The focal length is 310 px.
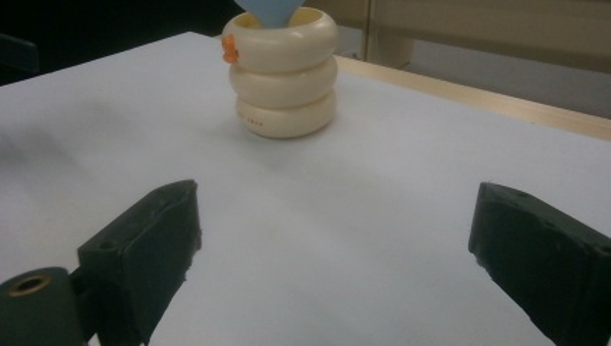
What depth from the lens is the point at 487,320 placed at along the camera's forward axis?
163mm

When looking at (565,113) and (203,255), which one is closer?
(203,255)

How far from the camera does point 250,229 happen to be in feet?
0.722

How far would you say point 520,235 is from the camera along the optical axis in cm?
7.4

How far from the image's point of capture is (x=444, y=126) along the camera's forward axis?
31.3cm

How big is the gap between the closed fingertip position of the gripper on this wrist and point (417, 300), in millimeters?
104

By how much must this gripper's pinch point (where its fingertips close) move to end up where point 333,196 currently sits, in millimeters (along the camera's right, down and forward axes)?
(13, 12, 130)

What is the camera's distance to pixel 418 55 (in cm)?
226.6

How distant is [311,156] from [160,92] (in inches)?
9.61

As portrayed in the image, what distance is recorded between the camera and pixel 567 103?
179.2 cm

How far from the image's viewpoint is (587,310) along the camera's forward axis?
0.062 m

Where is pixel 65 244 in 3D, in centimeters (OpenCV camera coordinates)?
(-16.7, 5.0, 21.7)

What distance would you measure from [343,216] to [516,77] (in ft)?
7.761

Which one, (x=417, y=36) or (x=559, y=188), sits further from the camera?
(x=417, y=36)

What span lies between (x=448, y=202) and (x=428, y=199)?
0.047ft

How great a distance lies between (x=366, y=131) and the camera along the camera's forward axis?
1.021 ft

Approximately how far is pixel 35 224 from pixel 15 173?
8.8 cm

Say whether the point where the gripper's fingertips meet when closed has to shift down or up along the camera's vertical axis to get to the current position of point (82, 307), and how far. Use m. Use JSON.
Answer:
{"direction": "down", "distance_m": 0.018}

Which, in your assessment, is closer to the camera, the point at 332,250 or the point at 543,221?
the point at 543,221

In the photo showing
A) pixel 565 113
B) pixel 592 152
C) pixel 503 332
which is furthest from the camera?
pixel 565 113

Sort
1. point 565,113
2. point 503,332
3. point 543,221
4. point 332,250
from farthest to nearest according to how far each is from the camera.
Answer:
1. point 565,113
2. point 332,250
3. point 503,332
4. point 543,221

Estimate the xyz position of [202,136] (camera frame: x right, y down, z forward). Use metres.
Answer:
(-0.104, -0.037, 0.318)

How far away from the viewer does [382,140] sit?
0.298 m

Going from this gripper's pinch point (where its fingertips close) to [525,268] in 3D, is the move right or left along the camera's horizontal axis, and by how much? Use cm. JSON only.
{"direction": "right", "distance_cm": 4.4}

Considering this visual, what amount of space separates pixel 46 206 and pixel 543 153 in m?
0.418

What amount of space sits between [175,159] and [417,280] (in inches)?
8.94

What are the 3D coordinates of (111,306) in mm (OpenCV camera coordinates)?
(-37, 25, 59)
